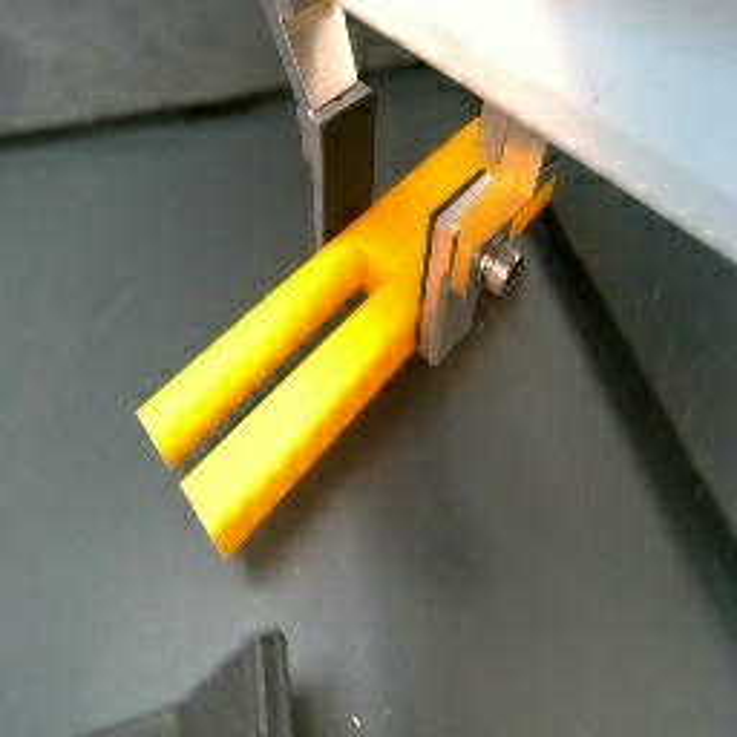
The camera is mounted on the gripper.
Q: Check whether the distance from the camera to the spot at (516, 568) is below 70 mm.
A: No.
Q: the depth at the spot at (387, 82)? Report lengths in millimeters. Roughly is fine.
A: 241 mm.
Q: How far from the camera would you say the spot at (38, 447) is? Report lengths in millimeters. Roughly is fine.
A: 149 mm.
Q: Find the distance between the spot at (286, 487) and the camera. Report lengths in millimeters. Roughly is fine.
A: 125 mm.
Q: hey which is further back, the spot at (646, 214) or the spot at (729, 323)
A: The spot at (646, 214).
Q: Please report the distance between the lens and the spot at (643, 64). Report lengths in millimeters. Roughly is fine.
A: 56 mm.
Q: How far is the spot at (643, 64) to the spot at (516, 568)? Report lengths in millimeters. Roughly is fine.
A: 102 mm.
